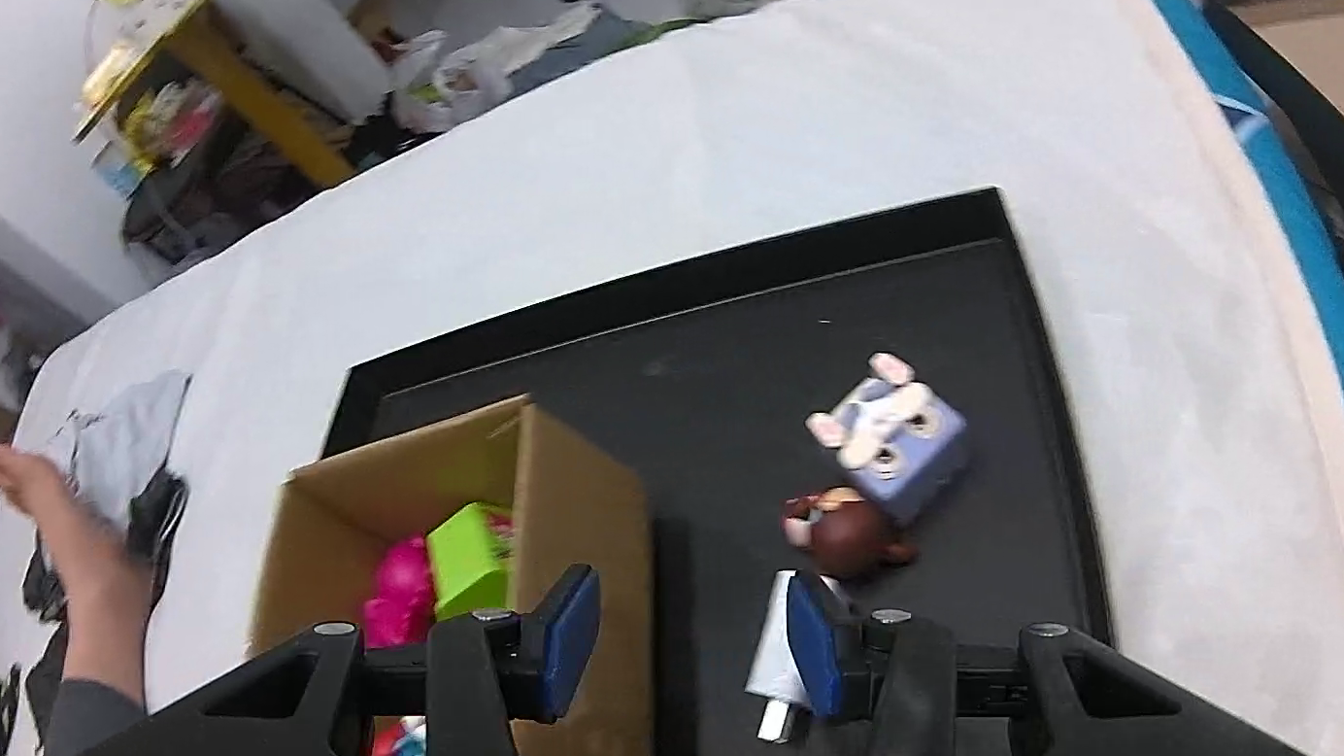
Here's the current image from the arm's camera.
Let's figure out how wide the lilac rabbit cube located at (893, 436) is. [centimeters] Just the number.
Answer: 5.4
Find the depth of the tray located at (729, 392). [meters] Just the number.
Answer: 0.352
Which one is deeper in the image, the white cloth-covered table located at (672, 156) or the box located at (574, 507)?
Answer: white cloth-covered table
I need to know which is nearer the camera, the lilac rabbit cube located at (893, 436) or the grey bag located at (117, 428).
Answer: lilac rabbit cube
